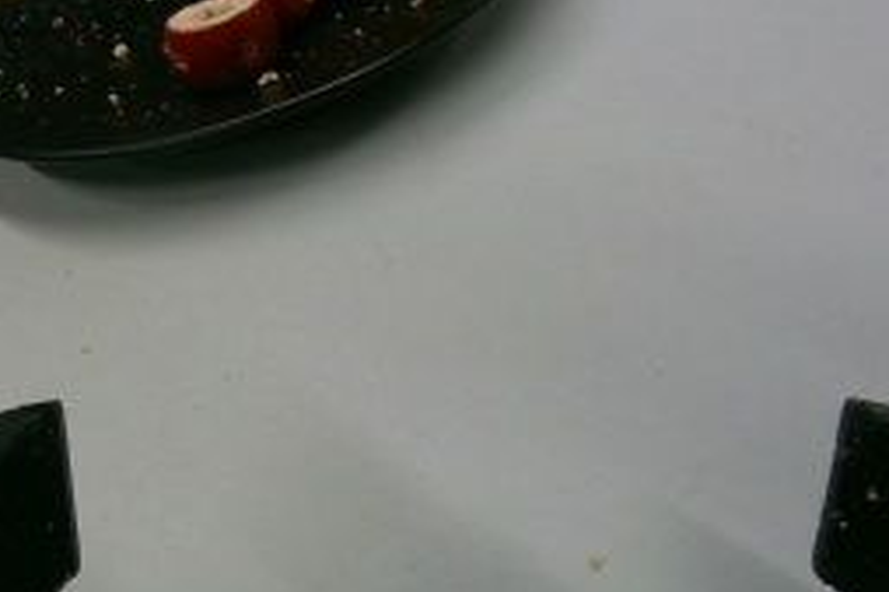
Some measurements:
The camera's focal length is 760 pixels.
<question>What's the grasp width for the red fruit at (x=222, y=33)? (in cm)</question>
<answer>3.0 cm, roughly.</answer>
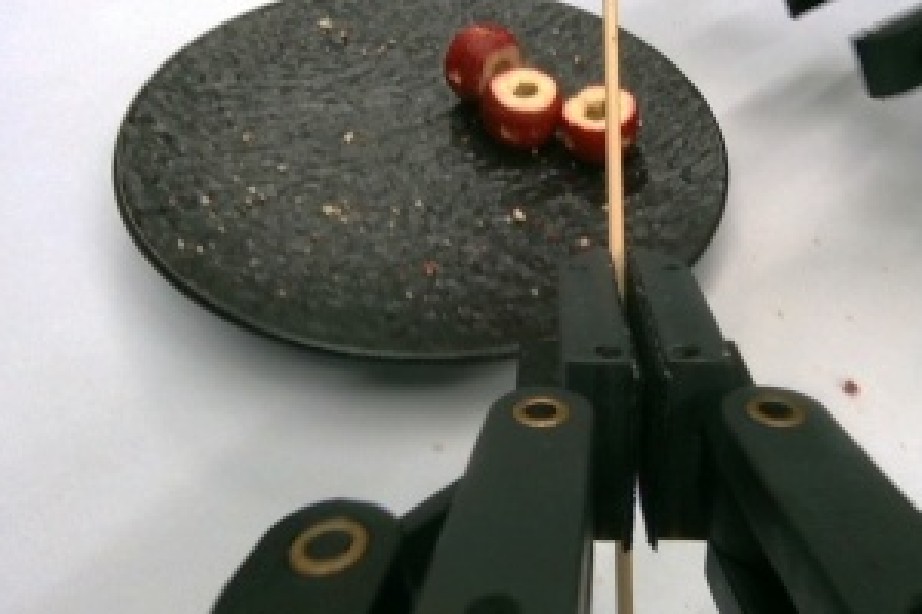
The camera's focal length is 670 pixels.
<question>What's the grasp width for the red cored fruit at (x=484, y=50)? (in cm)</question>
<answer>2.9 cm, roughly.</answer>
